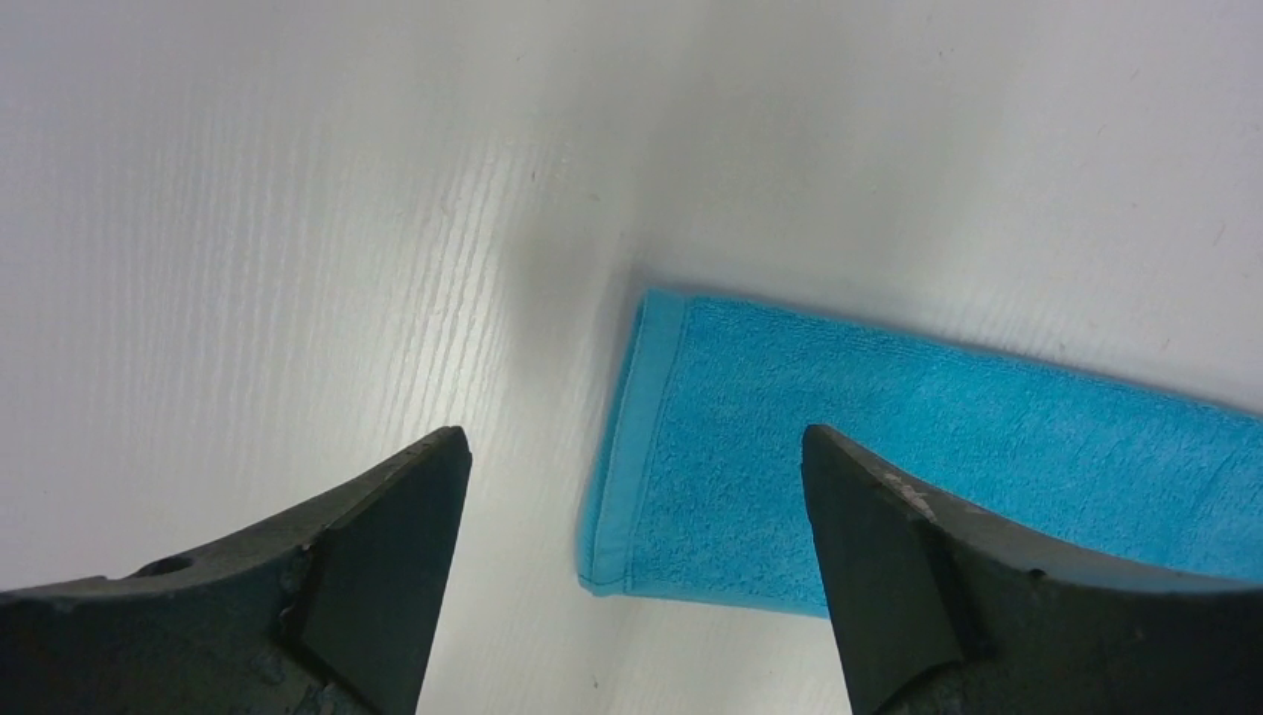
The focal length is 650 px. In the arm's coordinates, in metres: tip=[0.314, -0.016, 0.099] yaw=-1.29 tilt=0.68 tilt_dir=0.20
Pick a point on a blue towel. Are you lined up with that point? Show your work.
Blue towel: pixel (1120, 465)
Spot straight below the gripper: (620, 359)
Offset right in the picture ≈ 0.201 m
Offset up in the picture ≈ -0.047 m
Picture right, in the arm's axes = (cos(yaw), sin(yaw)) = (cos(-1.29), sin(-1.29)) = (0.277, -0.961)
Picture up, in the arm's axes = (-sin(yaw), cos(yaw)) = (0.961, 0.277)
Move = offset right · picture right + offset up · picture up = 0.201 · (0.277, -0.961) + (-0.047) · (0.961, 0.277) = (0.011, -0.206) m
Target = tip + move = (0.314, -0.016) + (0.011, -0.206) = (0.325, -0.222) m
Length of the move = √(0.011² + (-0.206)²) = 0.206 m
Lined up (within 0.02 m)? 0.206 ≥ 0.02, so no
